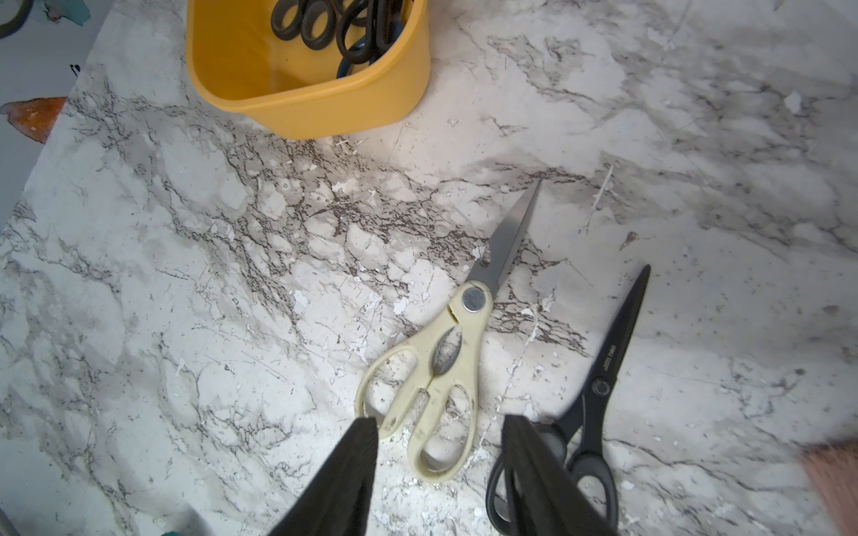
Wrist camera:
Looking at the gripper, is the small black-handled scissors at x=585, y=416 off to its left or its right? Right
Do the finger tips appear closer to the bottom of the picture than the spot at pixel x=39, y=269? Yes
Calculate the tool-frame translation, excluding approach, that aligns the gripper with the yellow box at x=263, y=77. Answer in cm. Left: 13.7cm; up: 10.7cm
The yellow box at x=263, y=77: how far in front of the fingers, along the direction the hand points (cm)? 22.1cm
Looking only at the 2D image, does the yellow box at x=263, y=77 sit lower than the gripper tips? No
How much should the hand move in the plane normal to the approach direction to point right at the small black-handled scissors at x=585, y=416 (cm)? Right: 9.0cm; down: 6.3cm
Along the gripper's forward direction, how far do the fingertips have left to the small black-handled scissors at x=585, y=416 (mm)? 59mm
